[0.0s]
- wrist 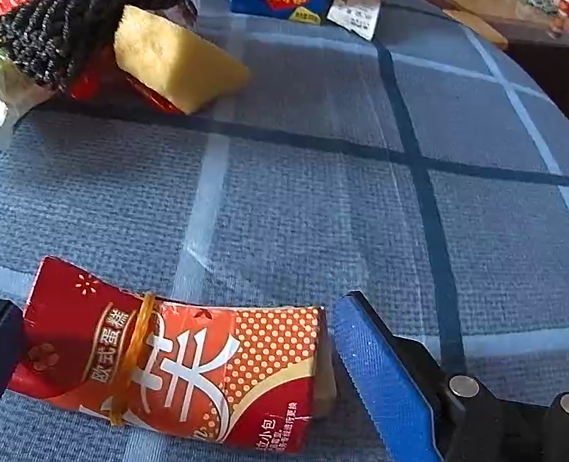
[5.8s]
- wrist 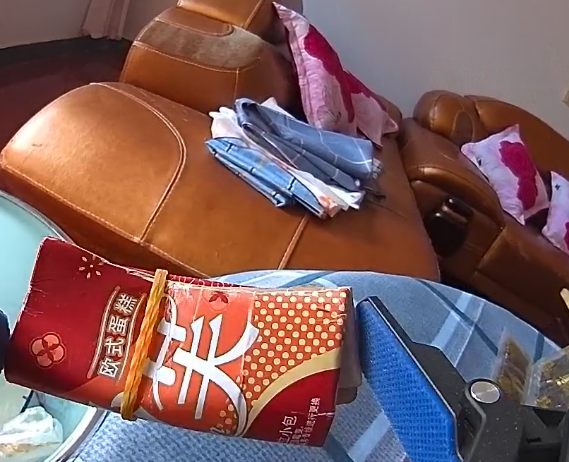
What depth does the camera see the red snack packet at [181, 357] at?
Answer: Roughly 10.6 cm.
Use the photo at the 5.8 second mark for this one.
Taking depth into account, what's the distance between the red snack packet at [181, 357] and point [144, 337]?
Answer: Roughly 1.1 cm.
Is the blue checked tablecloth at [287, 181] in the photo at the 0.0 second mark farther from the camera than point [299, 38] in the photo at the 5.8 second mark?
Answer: Nope.
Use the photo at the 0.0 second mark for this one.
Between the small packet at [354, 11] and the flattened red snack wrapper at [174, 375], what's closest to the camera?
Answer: The flattened red snack wrapper.
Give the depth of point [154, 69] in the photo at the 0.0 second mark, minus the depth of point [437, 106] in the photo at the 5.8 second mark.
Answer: -207.3 cm.
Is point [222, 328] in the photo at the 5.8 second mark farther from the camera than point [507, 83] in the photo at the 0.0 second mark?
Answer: Nope.
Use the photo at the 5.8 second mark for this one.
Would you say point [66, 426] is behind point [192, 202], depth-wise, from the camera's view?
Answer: Nope.
